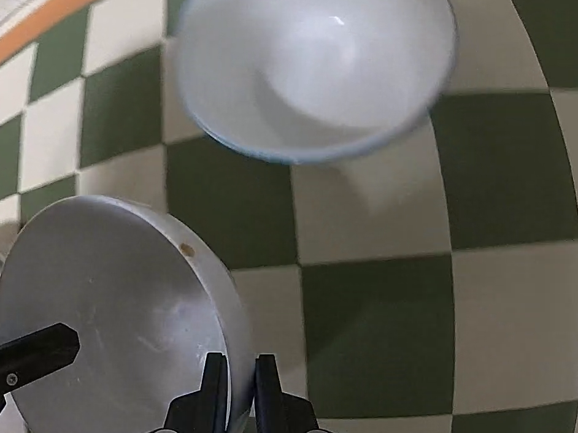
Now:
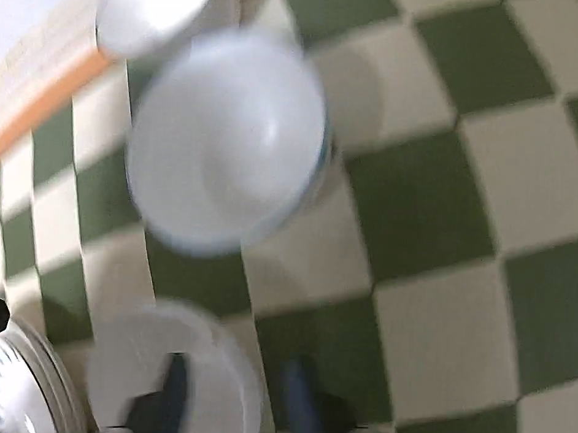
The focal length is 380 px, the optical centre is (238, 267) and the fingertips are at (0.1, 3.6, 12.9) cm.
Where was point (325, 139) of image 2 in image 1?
[448, 51]
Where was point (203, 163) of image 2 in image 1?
[259, 77]
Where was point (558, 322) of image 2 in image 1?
out of view
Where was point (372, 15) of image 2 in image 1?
out of view
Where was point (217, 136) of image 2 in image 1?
[283, 47]
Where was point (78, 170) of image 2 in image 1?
[86, 84]
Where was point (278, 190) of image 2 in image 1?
[359, 115]
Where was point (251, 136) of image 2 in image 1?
[326, 54]
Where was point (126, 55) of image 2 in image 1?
out of view
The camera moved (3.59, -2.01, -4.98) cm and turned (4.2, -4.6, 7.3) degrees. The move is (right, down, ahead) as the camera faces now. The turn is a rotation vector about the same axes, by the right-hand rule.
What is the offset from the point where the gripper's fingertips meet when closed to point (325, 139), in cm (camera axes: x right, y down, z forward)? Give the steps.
Same point in image 1: (448, 51)
Lens distortion: too large to triangulate
Depth by eye: about 15.2 cm
Right of the camera: about 3.7 cm
Down from the camera: about -5.5 cm
Offset = (right, down, depth) - fingertips = (3.7, -5.5, 15.2) - (0.1, 3.6, 12.9) = (3.6, -9.1, 2.3) cm
Between the fingers? no
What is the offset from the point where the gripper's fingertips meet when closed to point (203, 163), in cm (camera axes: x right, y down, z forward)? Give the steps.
Same point in image 1: (259, 77)
Lens distortion: large, but it mostly cancels out here
Corrected for the turn = (259, 77) rotated by (-4.2, 4.6, -7.3) degrees = (267, 107)
Disparity in x = 267 - 203 = 64 px
Pixels from centre = 267 - 238 = 29 px
Depth = (focal length * move right - pixels from centre * move ahead) / disparity = (380 * 3.59 - 29 * (-4.98)) / 64 = (1364.2 - (-144.42)) / 64 = 1508.62 / 64 = 23.6 cm
Right of the camera: about -2.3 cm
Down from the camera: about -6.7 cm
Offset = (right, down, depth) - fingertips = (-2.3, -6.7, 23.6) - (0.1, 3.6, 12.9) = (-2.4, -10.3, 10.7) cm
Between the fingers? no
